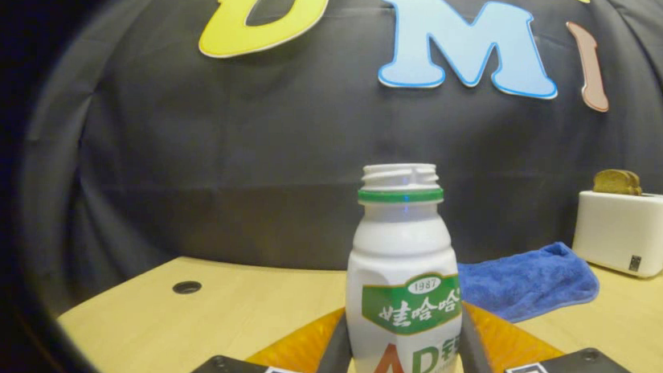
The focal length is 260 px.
1. Give the depth of pixel x=352, y=158 relative to the camera.
A. 760 mm B. 432 mm
B
2. How far back from the lens is pixel x=484, y=239?
A. 184 mm B. 270 mm C. 395 mm D. 126 mm
C
3. What's the distance from my viewpoint to pixel x=268, y=316?
A. 212 mm B. 301 mm
B
4. Could you estimate how far pixel x=421, y=39 is from the camera?
A. 231 mm B. 1119 mm C. 662 mm D. 391 mm
D
5. What's the distance to pixel x=374, y=103 from the camera position?
A. 213 mm B. 418 mm
B
6. Please report the distance between the lens and pixel x=396, y=231.
A. 358 mm B. 187 mm C. 98 mm D. 684 mm
C
7. How far away from the viewer does pixel x=439, y=277 sit?
A. 56 mm B. 34 mm C. 91 mm
C
